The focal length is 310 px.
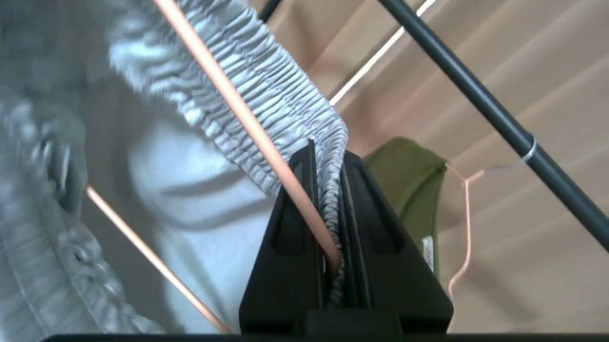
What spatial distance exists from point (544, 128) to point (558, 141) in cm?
2.9

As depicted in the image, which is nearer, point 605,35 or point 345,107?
point 605,35

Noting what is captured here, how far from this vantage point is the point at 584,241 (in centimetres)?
53.7

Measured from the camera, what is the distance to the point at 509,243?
60.2cm

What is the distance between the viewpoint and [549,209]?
0.544m

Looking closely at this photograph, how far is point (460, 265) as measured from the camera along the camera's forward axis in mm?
684

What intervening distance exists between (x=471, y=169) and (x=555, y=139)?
0.139m

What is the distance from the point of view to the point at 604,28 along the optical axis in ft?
1.371

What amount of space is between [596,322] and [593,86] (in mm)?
462

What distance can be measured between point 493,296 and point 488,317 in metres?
0.065

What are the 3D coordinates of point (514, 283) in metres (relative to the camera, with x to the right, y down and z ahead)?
(0.442, 0.234, 0.631)

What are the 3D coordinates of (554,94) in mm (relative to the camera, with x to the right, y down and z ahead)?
(395, -120, 474)

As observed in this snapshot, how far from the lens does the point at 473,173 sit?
0.595 metres

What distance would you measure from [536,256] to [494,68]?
1.224 feet

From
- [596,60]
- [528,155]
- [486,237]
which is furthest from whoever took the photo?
[486,237]

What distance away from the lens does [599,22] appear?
0.418 m

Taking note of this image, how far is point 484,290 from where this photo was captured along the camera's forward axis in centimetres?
66.7

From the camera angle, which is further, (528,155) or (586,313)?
(586,313)

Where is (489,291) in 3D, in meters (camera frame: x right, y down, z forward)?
(0.410, 0.262, 0.663)

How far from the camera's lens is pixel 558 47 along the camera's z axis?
44.8 centimetres

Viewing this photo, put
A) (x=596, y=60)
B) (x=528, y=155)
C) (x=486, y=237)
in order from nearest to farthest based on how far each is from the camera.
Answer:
(x=528, y=155), (x=596, y=60), (x=486, y=237)

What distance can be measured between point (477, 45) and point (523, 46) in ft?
0.212

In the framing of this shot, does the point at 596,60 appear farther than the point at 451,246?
No
